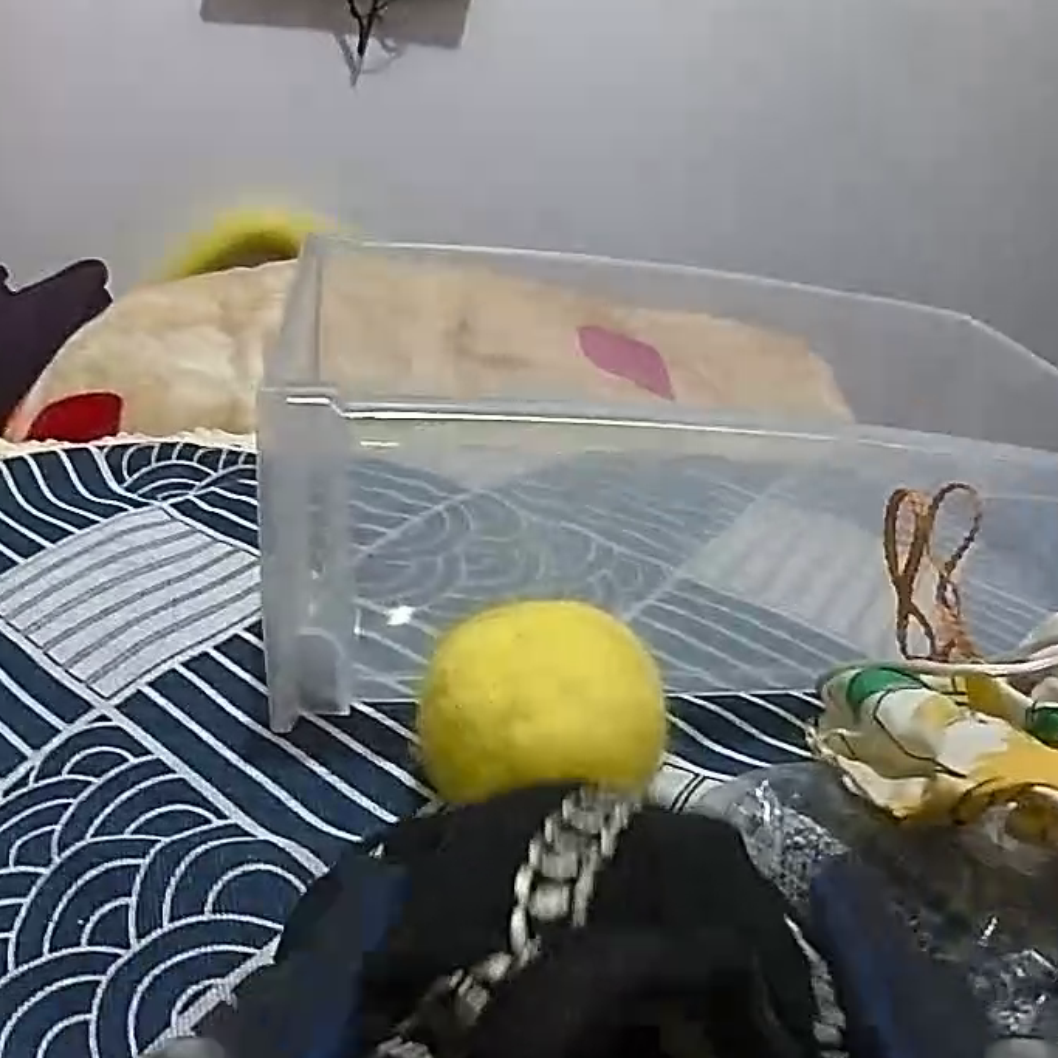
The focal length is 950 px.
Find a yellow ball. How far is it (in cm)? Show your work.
Position in the image: (536, 690)
Edges: (419, 707), (660, 690)
Span in the image = sqrt((660 - 419)**2 + (707 - 690)**2) = 242 px
Actual span ~ 4.5 cm
Distance from the camera = focal length * actual span / span in the image = 950 * 4.5 / 242 = 17.7 cm
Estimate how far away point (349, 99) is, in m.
1.258
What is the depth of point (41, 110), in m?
1.107
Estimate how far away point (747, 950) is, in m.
0.097
